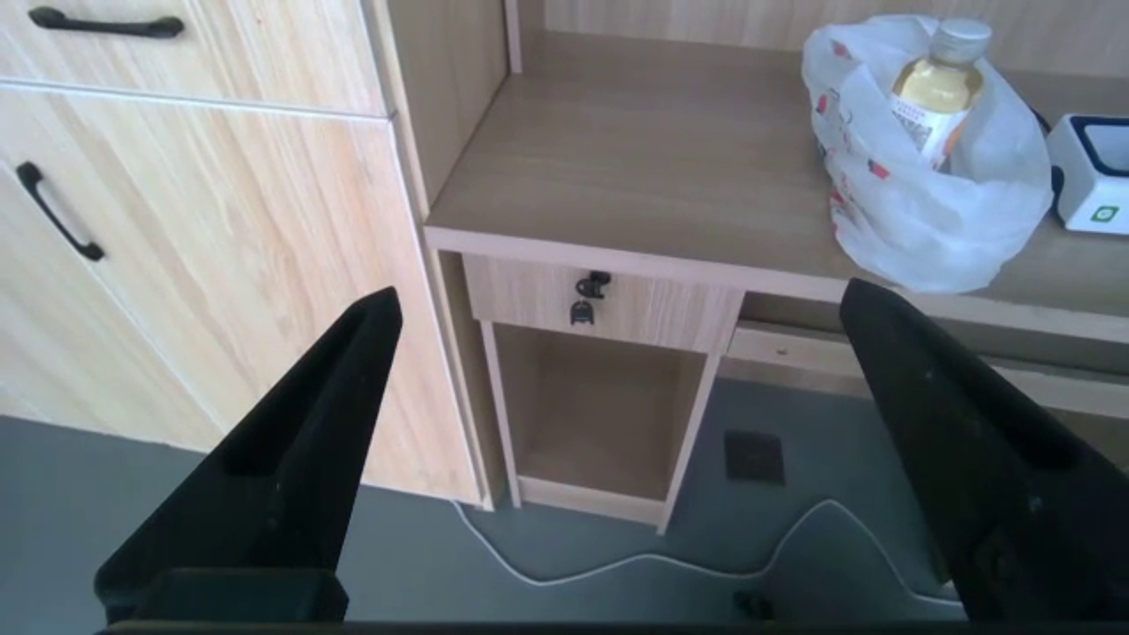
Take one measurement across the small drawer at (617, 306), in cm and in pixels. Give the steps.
Actual size ≈ 28.5 cm
Edges: (467, 287), (735, 322)
Size in the image = √((735 - 467)² + (322 - 287)²) = 270 px
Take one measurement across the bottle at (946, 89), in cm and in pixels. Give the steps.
Actual size ≈ 6.3 cm
Edges: (904, 69), (974, 103)
Size in the image = √((974 - 904)² + (103 - 69)²) = 78 px
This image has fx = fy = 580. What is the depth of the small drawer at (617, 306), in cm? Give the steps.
Depth = focal length × actual size / size in the image = 580 × 28.5 / 270 = 61.2 cm
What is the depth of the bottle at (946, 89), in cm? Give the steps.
Depth = focal length × actual size / size in the image = 580 × 6.3 / 78 = 46.8 cm
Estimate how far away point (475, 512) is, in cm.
106.0
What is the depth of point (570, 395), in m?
1.08
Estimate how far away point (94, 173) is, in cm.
57.5
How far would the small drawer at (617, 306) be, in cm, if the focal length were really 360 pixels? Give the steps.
Depth = focal length × actual size / size in the image = 360 × 28.5 / 270 = 38.0 cm
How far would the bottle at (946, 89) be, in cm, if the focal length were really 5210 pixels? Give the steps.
Depth = focal length × actual size / size in the image = 5210 × 6.3 / 78 = 420.8 cm
